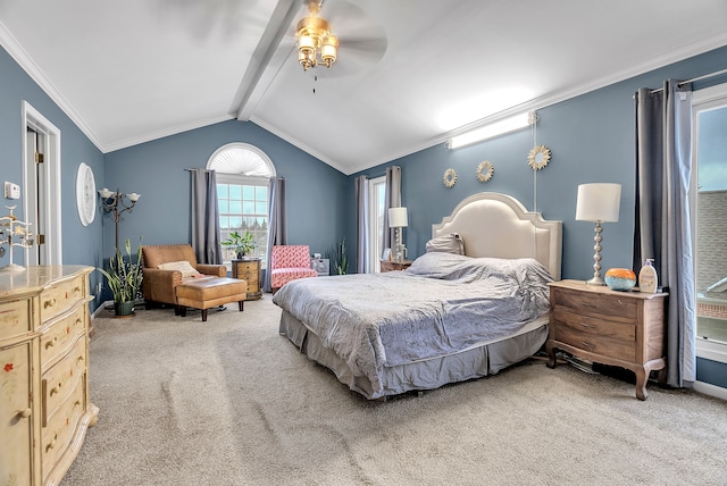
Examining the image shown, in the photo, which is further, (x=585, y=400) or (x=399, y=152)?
(x=399, y=152)

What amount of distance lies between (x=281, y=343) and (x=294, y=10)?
3.00 meters

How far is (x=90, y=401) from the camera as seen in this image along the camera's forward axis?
7.07 feet

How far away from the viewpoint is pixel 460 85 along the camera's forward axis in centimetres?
366

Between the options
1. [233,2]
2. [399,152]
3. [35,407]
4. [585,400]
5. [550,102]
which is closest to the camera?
[35,407]

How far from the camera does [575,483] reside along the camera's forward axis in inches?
61.6

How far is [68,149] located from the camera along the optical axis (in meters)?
3.74

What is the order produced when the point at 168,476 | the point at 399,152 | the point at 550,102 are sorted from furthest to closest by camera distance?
the point at 399,152, the point at 550,102, the point at 168,476

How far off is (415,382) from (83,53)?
3585 millimetres

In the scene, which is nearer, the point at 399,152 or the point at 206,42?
the point at 206,42

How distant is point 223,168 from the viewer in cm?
635

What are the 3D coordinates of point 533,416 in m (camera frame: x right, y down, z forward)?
(1.01, 1.03, 2.13)

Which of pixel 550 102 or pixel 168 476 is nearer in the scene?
pixel 168 476

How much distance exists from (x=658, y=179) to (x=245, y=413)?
10.7ft

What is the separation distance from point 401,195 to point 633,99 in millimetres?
3228

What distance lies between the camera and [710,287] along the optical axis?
2623 millimetres

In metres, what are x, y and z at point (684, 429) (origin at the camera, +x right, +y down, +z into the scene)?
(1.79, 1.04, 1.99)

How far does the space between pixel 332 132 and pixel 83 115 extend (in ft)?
10.6

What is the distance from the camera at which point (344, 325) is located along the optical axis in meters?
2.34

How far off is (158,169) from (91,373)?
12.7 feet

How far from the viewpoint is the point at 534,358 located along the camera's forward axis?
309cm

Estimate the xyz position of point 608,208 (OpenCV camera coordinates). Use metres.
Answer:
(1.84, -0.26, 2.68)

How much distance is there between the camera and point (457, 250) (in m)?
4.18
